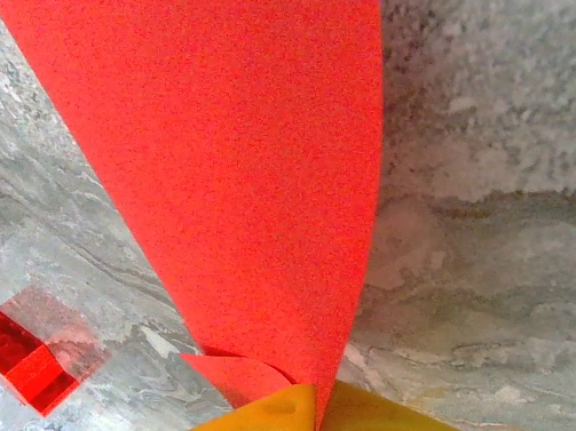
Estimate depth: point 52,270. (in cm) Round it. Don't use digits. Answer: twenty-one centimetres
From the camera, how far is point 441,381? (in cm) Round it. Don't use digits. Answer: nine centimetres
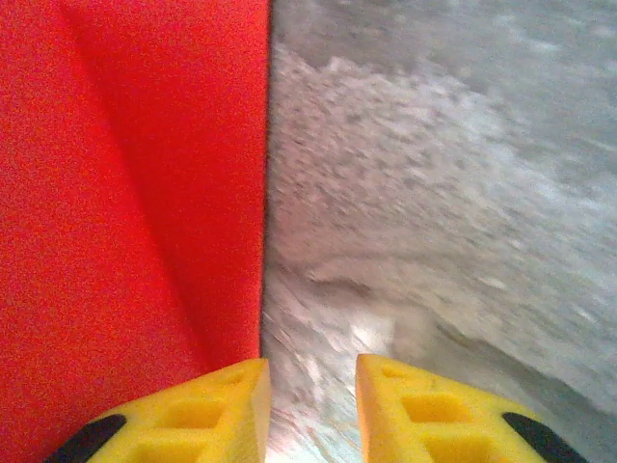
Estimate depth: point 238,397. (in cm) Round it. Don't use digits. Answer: seven centimetres
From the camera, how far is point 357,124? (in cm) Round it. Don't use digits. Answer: nine centimetres
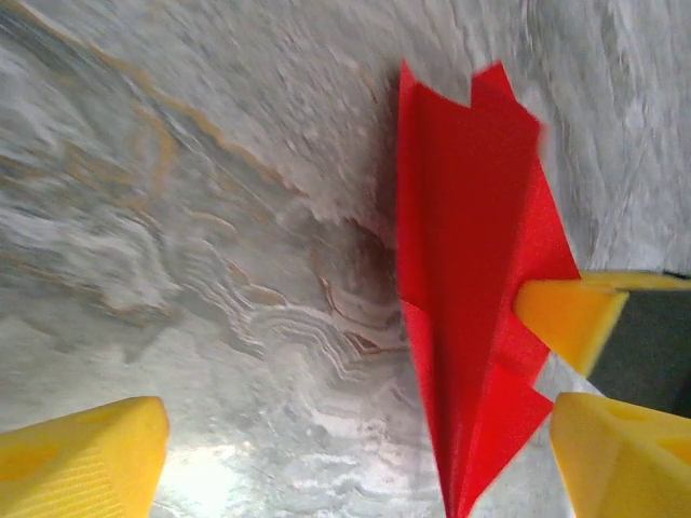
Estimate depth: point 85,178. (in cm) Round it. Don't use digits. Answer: ten centimetres
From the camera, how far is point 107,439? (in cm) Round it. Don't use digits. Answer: seven centimetres
